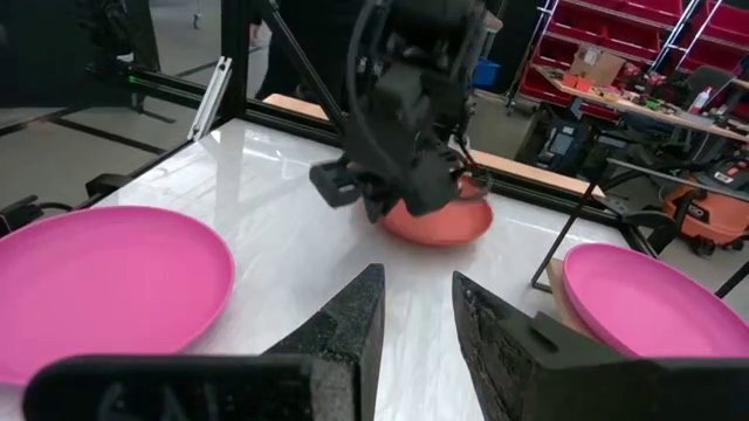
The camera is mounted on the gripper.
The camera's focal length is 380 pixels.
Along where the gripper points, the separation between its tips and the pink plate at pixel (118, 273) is 20cm.
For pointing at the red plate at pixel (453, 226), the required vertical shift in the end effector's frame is down.
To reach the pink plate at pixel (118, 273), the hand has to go left.
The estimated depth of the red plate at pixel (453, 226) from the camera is 51cm.
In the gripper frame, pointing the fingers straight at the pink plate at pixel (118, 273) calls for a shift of 24cm left and 12cm down.
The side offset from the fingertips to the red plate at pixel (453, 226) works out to 9cm right.
